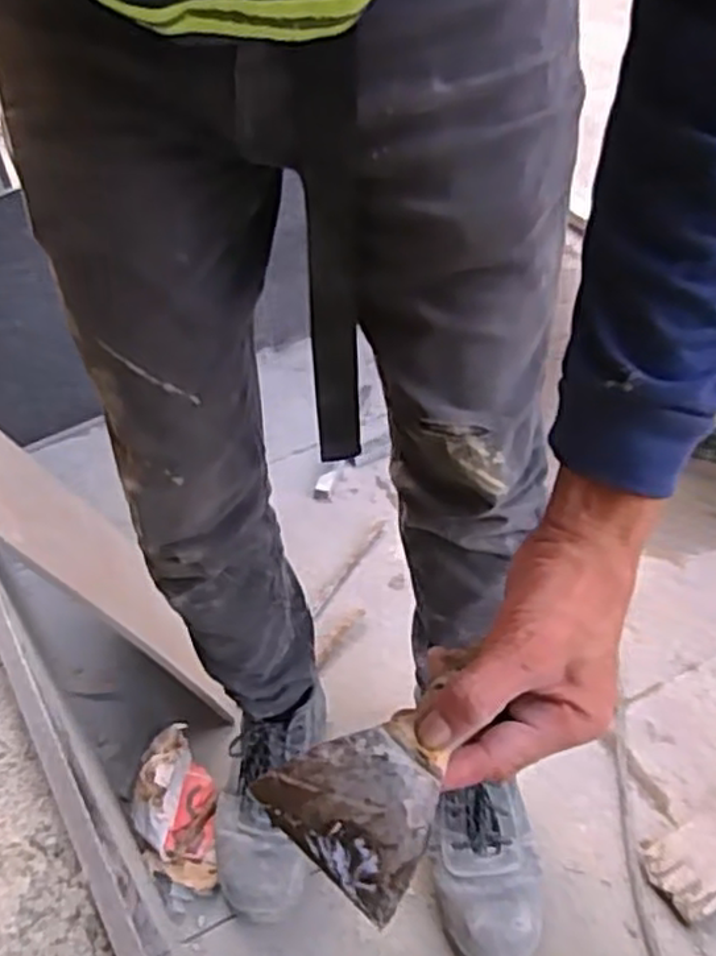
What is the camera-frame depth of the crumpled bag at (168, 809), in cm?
93.8
